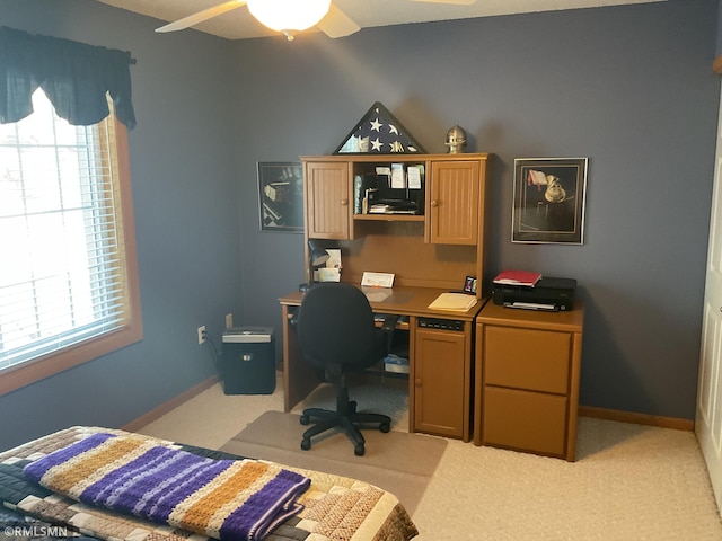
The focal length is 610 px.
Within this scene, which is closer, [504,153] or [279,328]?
[504,153]

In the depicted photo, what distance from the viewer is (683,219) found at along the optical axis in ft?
11.2

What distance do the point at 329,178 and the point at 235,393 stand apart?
160cm

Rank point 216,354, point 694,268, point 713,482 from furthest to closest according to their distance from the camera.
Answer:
point 216,354, point 694,268, point 713,482

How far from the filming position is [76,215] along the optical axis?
10.5ft

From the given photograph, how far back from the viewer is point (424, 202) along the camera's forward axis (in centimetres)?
369

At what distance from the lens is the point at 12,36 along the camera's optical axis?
2.72 m

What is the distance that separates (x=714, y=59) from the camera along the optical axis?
3.19 metres

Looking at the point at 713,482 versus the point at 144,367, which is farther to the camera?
the point at 144,367

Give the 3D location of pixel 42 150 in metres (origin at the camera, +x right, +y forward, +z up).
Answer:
(-1.56, 2.97, 0.59)

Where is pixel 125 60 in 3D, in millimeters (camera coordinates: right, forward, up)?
(-1288, 3336, 1152)

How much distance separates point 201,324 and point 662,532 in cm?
294

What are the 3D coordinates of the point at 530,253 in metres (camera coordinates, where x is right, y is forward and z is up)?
(1.04, 3.74, 0.11)

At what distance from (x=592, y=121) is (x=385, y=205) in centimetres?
130

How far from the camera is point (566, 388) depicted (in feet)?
10.4

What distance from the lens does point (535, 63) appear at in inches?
140

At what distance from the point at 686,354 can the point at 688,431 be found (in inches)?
17.8

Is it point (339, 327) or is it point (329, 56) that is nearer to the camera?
point (339, 327)

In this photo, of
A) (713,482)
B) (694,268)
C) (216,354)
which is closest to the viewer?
(713,482)

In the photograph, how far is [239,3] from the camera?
1.93m

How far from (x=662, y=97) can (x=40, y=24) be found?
322cm

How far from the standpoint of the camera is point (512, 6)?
11.1 feet

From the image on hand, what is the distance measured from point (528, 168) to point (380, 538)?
2575 millimetres
